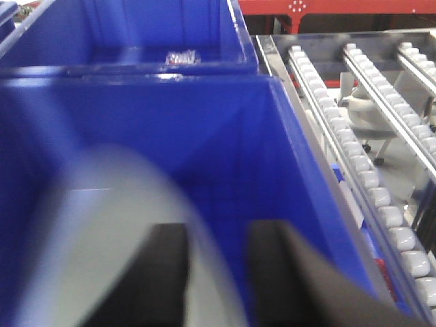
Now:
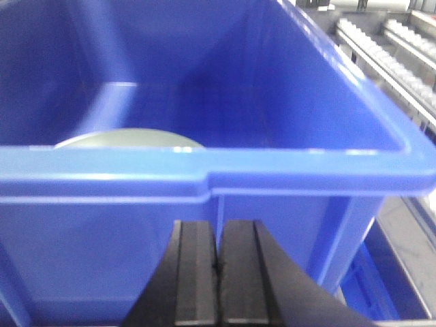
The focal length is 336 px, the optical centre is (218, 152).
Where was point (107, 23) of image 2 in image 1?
[64, 126]
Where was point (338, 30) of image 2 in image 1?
[345, 56]
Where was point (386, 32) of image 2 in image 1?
[398, 56]
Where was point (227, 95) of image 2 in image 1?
[220, 198]
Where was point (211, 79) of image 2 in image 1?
[201, 174]
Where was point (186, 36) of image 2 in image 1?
[166, 134]
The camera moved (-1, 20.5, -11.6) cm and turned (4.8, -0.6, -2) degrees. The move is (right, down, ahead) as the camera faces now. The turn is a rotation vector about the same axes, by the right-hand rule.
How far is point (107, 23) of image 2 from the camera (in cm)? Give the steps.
Match in image 1: (64, 126)
Lens distortion: small
With the camera's turn undone = (64, 126) rotated by (-4.8, 0.6, 2) degrees = (69, 149)
Disparity in y = 149 - 23 = 126 px
Pixels from centre = 149 - 152 = -3 px
Depth = (focal length * move down - pixels from centre * move ahead) / disparity = (336 * 20.5 - (-3) * (-11.6)) / 126 = (6888 - 34.8) / 126 = 6853.2 / 126 = 54.4 cm
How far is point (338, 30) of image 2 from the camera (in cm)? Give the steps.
Match in image 1: (345, 56)
Lens distortion: small
With the camera's turn undone = (345, 56) rotated by (-4.8, 0.6, 2) degrees = (349, 90)
Disparity in y = 90 - 30 = 60 px
Pixels from centre = 90 - 152 = -62 px
Depth = (focal length * move down - pixels from centre * move ahead) / disparity = (336 * 20.5 - (-62) * (-11.6)) / 60 = (6888 - 719.2) / 60 = 6168.8 / 60 = 102.8 cm
